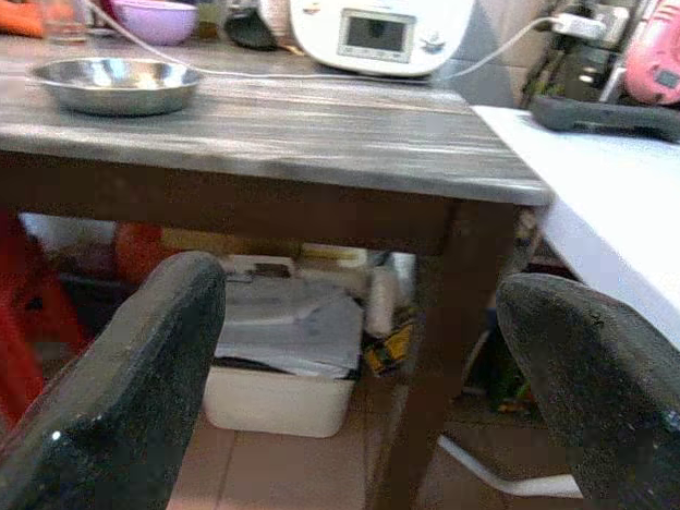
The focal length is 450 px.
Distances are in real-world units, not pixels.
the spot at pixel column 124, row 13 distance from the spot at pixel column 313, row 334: 26.0 inches
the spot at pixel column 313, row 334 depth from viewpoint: 34.0 inches
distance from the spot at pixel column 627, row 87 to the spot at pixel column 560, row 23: 6.6 inches
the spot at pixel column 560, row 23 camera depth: 28.0 inches
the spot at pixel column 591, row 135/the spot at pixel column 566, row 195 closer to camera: the spot at pixel column 566, row 195
